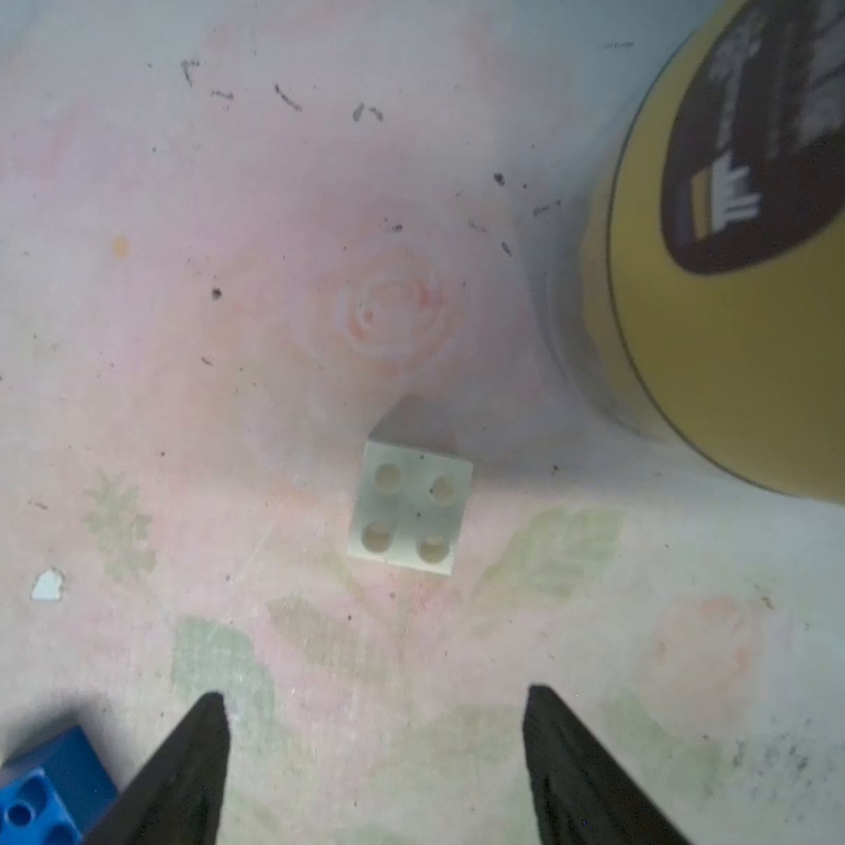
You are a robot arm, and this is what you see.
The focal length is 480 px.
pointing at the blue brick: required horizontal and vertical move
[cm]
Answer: 9.8 left, 7.0 down
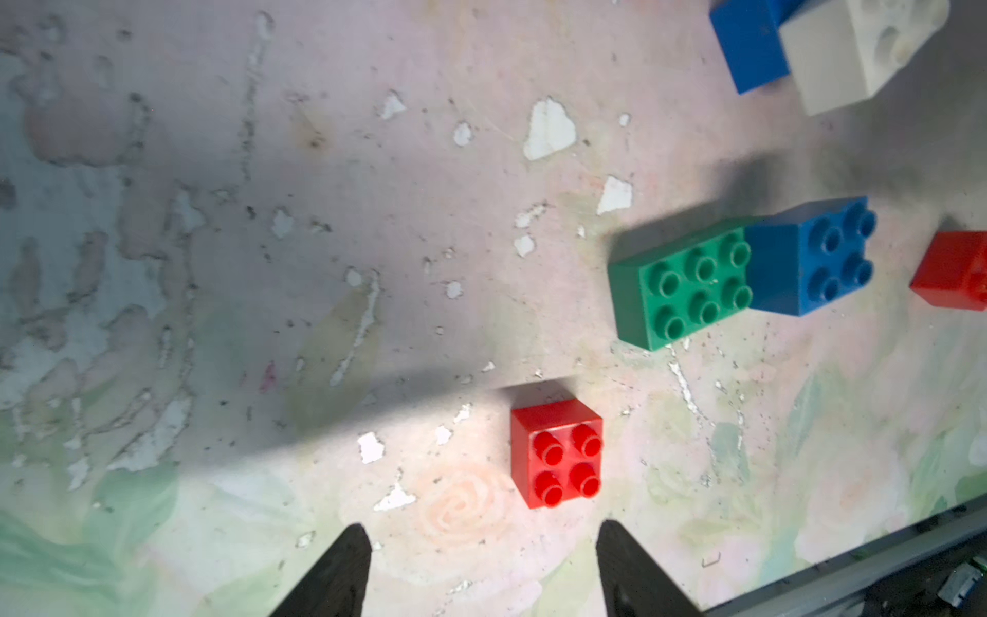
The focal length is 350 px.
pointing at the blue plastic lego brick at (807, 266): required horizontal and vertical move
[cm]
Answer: 11.2 right, 5.3 up
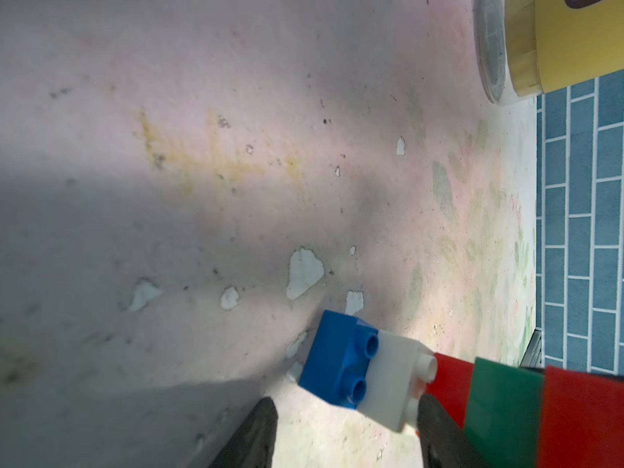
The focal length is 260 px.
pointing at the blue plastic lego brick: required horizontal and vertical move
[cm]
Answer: 0.0 left, 1.2 up
